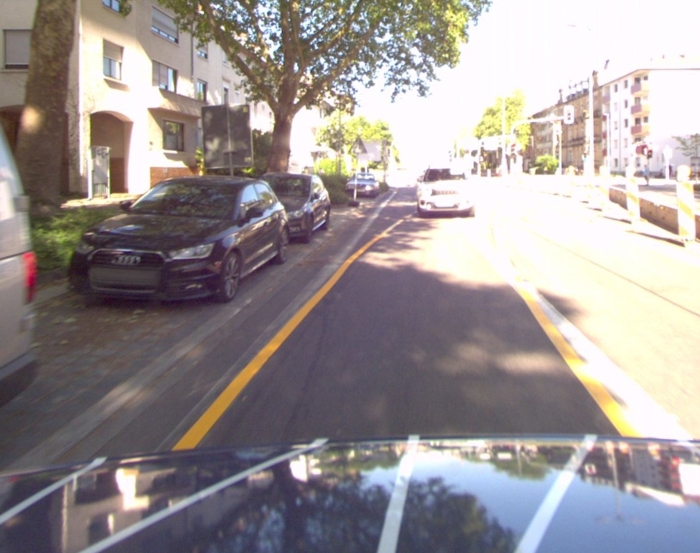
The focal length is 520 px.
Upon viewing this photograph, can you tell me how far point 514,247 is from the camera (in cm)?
1055

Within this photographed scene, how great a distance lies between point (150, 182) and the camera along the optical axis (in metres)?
27.6

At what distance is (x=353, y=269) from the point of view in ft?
30.0

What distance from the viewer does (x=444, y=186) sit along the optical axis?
16.2 m

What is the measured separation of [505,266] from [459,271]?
1211mm

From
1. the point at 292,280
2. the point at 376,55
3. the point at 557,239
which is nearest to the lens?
the point at 292,280

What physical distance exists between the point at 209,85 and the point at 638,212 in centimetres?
3071

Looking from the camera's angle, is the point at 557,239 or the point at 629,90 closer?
the point at 557,239

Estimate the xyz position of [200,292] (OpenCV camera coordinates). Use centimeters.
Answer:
(-154, 12, 594)

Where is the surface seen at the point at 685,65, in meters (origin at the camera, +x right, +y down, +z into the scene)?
(43.34, -26.58, 58.83)

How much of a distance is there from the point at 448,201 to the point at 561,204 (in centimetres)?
742

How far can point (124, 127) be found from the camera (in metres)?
27.1

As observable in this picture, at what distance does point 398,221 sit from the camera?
16494 mm

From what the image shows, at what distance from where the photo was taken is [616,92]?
2715 inches

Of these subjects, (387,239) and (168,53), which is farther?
(168,53)

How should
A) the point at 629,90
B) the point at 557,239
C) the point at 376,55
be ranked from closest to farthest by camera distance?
the point at 557,239 → the point at 376,55 → the point at 629,90

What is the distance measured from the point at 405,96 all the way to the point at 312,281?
18524 mm

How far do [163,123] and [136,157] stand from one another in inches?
108

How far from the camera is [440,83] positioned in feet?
71.6

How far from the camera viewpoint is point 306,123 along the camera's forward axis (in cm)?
6717

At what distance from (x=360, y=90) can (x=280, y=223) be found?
1837cm

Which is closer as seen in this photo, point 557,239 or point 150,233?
point 150,233

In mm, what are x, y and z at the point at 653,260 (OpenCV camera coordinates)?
(5525, -237, 8976)
